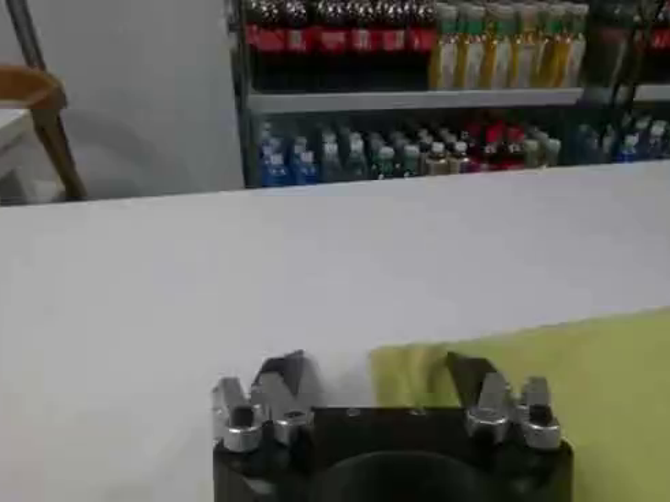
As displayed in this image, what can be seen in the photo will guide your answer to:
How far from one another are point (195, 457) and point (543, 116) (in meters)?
1.48

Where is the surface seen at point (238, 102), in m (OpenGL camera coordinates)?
(-0.208, 0.320, -0.983)

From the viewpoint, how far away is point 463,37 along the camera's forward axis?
43.92 inches

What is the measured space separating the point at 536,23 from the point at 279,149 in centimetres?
73.4

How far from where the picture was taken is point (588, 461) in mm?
177

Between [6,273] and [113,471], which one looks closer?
[113,471]

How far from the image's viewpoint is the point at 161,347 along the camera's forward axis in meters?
0.24

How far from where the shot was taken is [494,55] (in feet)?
3.72

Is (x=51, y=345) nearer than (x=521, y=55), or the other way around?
(x=51, y=345)

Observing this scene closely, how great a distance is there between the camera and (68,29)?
4.682ft

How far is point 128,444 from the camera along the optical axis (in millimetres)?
189

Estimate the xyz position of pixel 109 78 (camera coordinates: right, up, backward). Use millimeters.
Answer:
(-741, 569, -1509)

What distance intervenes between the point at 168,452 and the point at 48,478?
1.74 inches

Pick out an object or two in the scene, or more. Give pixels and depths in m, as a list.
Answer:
- T-shirt (410, 370): 0.216 m

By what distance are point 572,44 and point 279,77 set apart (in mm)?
767

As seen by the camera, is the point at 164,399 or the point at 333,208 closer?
the point at 164,399

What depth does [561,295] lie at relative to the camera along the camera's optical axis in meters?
0.28

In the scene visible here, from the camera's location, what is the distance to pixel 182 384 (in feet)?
0.71
